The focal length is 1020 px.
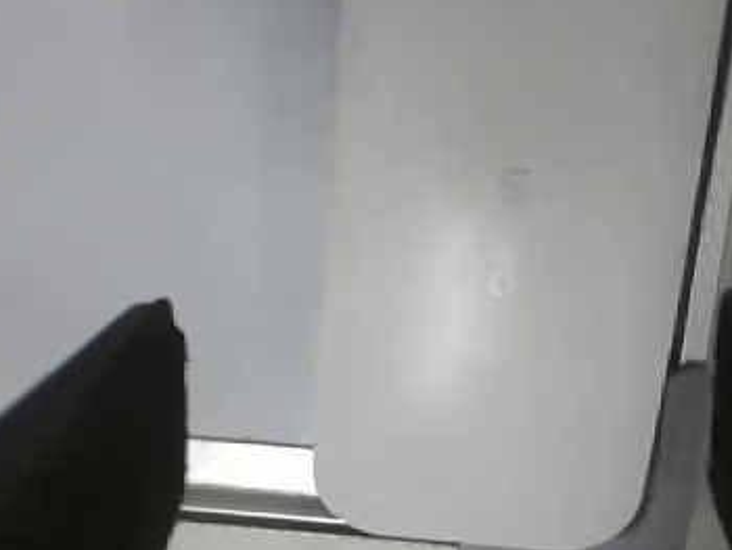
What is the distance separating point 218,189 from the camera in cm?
20.7

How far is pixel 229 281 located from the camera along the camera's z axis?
21.5 centimetres

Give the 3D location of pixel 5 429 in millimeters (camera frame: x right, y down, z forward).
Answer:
(-30, 13, 93)

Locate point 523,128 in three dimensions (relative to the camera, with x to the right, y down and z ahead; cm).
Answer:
(2.6, -2.4, 16.9)

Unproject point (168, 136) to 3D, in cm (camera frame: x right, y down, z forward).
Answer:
(-3.9, -2.7, 20.4)

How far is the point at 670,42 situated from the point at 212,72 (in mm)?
87

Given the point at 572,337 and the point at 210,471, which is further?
the point at 210,471

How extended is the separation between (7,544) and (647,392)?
131mm

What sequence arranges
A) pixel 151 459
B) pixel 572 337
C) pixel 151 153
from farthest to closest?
pixel 151 153 → pixel 572 337 → pixel 151 459

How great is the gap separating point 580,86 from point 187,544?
0.146 meters

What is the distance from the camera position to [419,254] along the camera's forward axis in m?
0.179

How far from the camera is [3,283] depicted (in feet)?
0.723

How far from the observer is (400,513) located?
198mm

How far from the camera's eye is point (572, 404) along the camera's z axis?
0.189m

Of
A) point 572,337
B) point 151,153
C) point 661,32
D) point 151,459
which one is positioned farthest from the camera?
point 151,153

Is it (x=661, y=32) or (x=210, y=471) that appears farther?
(x=210, y=471)

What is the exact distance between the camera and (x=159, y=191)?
209 millimetres

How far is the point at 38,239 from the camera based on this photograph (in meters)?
0.216

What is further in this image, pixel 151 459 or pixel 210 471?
pixel 210 471

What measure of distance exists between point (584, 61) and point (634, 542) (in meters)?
0.108

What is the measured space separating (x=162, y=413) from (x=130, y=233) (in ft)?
0.346

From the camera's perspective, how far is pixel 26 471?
8.7cm
